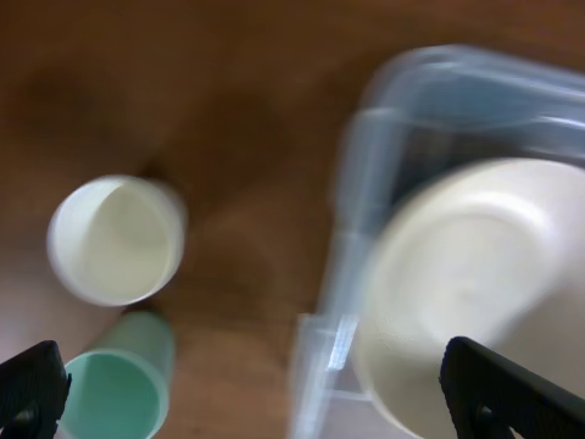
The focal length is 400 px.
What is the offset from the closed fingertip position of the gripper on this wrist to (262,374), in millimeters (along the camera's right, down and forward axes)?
(-18, 103, 252)

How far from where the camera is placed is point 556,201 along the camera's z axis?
28.1 centimetres

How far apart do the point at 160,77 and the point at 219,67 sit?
0.151ft

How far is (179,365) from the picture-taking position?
338 millimetres

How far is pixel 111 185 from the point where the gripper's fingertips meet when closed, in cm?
18.5

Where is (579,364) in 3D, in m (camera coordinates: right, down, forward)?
(0.207, 0.105, 0.303)

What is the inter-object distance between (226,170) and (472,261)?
0.20m

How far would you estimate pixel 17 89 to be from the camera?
28.3 centimetres

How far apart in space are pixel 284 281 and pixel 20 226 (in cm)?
22.1

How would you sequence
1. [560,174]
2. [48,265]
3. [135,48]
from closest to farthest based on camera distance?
[560,174], [135,48], [48,265]

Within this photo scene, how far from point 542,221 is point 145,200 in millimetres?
295

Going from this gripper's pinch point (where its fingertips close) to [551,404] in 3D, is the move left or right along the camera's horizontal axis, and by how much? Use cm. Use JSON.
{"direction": "right", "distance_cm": 5.1}

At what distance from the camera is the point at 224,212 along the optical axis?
12.47 inches

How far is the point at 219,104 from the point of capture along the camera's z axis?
0.30 m

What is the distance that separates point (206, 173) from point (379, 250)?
143mm

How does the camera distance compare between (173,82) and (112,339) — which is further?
(173,82)

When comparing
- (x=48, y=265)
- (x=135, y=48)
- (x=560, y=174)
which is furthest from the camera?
(x=48, y=265)

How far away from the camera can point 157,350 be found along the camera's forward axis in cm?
27.9

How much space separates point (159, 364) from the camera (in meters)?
0.27

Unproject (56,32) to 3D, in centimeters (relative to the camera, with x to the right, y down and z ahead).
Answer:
(-17.6, -13.9, 27.8)

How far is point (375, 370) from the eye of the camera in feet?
0.94

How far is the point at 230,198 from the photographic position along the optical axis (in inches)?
12.39

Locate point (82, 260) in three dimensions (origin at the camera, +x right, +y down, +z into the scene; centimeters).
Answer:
(-13.8, 2.7, 24.7)

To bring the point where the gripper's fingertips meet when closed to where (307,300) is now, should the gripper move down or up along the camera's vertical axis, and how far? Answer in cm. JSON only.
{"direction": "down", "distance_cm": 3.5}

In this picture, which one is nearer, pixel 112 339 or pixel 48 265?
pixel 112 339

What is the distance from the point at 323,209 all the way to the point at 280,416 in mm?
193

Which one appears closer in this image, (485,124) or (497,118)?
(497,118)
